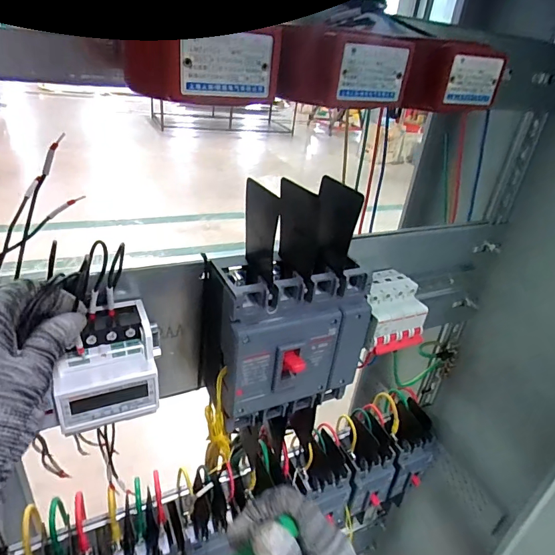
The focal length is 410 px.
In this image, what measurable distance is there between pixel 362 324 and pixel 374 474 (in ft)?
1.093

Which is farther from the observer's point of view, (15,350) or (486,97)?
(486,97)

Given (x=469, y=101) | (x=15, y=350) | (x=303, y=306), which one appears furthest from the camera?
(x=303, y=306)

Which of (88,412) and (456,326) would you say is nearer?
(88,412)

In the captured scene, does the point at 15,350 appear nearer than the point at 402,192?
Yes

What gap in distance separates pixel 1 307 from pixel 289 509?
22.0 cm

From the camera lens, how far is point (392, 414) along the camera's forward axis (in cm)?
67.2

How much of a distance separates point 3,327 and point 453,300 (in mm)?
575

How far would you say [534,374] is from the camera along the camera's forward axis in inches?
24.63

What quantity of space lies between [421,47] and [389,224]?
443mm

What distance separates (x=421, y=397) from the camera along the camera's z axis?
70.8 cm

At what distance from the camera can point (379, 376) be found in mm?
857

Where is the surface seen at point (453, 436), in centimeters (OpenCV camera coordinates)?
(30.3, 27.5, 71.6)

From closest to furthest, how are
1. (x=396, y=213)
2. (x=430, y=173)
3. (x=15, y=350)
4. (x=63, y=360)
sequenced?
(x=15, y=350) → (x=63, y=360) → (x=430, y=173) → (x=396, y=213)

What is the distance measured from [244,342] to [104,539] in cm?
34.7

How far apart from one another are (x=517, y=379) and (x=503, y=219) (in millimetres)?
263

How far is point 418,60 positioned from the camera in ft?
0.934

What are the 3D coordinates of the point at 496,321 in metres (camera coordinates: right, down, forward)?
(0.342, 0.068, 0.648)

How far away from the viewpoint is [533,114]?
49.3 cm

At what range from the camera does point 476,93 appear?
0.280 metres

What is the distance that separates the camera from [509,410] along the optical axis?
2.159ft

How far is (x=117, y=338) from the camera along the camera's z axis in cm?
33.6

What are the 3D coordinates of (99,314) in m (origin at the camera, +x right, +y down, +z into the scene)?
(-0.146, 0.030, 0.340)
